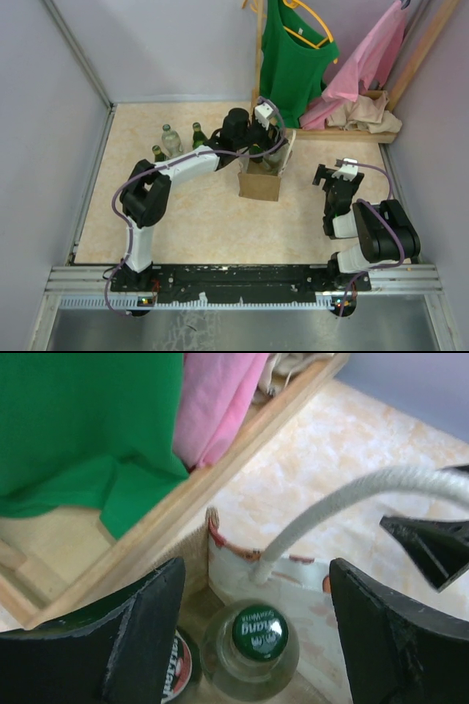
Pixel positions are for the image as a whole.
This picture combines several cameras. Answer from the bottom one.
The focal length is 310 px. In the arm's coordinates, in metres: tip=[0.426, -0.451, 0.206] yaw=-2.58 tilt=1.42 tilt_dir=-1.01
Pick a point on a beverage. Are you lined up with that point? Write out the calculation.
Beverage: pixel (255, 650)
Spot straight below the gripper: (248, 642)
Offset right in the image: about 0.000 m
Offset up in the image: about -0.036 m
Image right, in the arm's axes = (cos(yaw), sin(yaw)) = (cos(-2.58), sin(-2.58)) = (-0.846, -0.533)
Image up, in the arm's axes = (-sin(yaw), cos(yaw)) = (0.533, -0.846)
Move = offset right * image right + offset up * image up = 0.000 * (-0.846, -0.533) + (-0.036) * (0.533, -0.846) = (-0.019, 0.030) m
New position = tip + move = (0.426, -0.451) + (-0.019, 0.030) = (0.407, -0.421) m
Length of the move = sqrt((-0.019)^2 + 0.030^2) = 0.036 m
Lined up (within 0.02 m)? 0.036 >= 0.02, so no
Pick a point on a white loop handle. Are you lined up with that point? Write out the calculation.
White loop handle: pixel (371, 490)
Spot straight below the gripper: (248, 642)
Offset right in the image: about 0.039 m
Offset up in the image: about 0.009 m
Image right, in the arm's axes = (cos(yaw), sin(yaw)) = (cos(-2.58), sin(-2.58)) = (-0.846, -0.533)
Image up, in the arm's axes = (-sin(yaw), cos(yaw)) = (0.533, -0.846)
Move = offset right * image right + offset up * image up = 0.039 * (-0.846, -0.533) + 0.009 * (0.533, -0.846) = (-0.028, -0.028) m
New position = tip + move = (0.426, -0.451) + (-0.028, -0.028) = (0.398, -0.479) m
Length of the move = sqrt((-0.028)^2 + (-0.028)^2) = 0.040 m
Lined up (within 0.02 m)? 0.040 >= 0.02, so no
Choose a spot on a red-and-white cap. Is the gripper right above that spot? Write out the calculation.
Red-and-white cap: pixel (177, 673)
Spot straight below the gripper: (248, 642)
Offset right in the image: about -0.043 m
Offset up in the image: about -0.042 m
Image right, in the arm's axes = (cos(yaw), sin(yaw)) = (cos(-2.58), sin(-2.58)) = (-0.846, -0.533)
Image up, in the arm's axes = (-sin(yaw), cos(yaw)) = (0.533, -0.846)
Move = offset right * image right + offset up * image up = -0.043 * (-0.846, -0.533) + (-0.042) * (0.533, -0.846) = (0.014, 0.058) m
New position = tip + move = (0.426, -0.451) + (0.014, 0.058) = (0.440, -0.393) m
Length of the move = sqrt(0.014^2 + 0.058^2) = 0.060 m
Lined up (within 0.02 m)? 0.060 >= 0.02, so no
